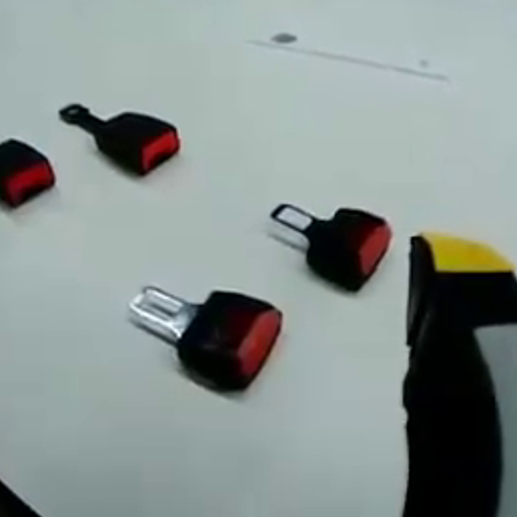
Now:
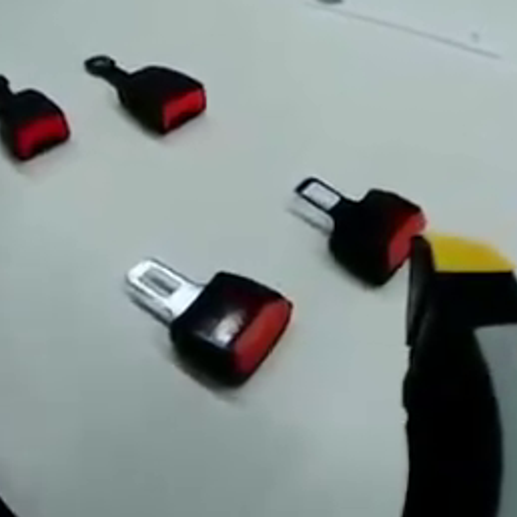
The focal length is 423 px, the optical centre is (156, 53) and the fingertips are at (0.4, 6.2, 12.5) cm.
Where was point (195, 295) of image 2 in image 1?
[194, 315]
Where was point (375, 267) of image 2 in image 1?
[351, 277]
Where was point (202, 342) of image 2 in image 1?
[207, 352]
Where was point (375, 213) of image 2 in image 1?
[345, 229]
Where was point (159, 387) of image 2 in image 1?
[165, 398]
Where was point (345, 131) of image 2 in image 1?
[309, 159]
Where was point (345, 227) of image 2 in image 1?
[319, 244]
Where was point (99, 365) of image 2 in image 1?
[112, 385]
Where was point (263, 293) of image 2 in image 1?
[256, 306]
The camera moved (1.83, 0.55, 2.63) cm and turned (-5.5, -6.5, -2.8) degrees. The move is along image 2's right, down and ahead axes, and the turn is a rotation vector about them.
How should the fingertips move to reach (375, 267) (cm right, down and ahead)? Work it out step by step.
Match in image 1: (351, 277)
Lens distortion: too large to triangulate
Estimated depth ≈ 18.6 cm
Right of the camera ≈ 11.9 cm
Down from the camera ≈ 11.6 cm
From the fingertips = (right, down, depth) - fingertips = (11.9, 11.6, 18.6) - (0.4, 6.2, 12.5) = (11.5, 5.4, 6.1) cm
If I closed now, would that point be between the fingertips? no
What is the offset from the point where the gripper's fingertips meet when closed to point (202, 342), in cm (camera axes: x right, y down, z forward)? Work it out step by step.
Match in image 1: (207, 352)
Lens distortion: too large to triangulate
Estimated depth ≈ 15.9 cm
Right of the camera ≈ 2.1 cm
Down from the camera ≈ 13.1 cm
From the fingertips = (right, down, depth) - fingertips = (2.1, 13.1, 15.9) - (0.4, 6.2, 12.5) = (1.7, 6.9, 3.4) cm
If I closed now, would that point be between the fingertips? no
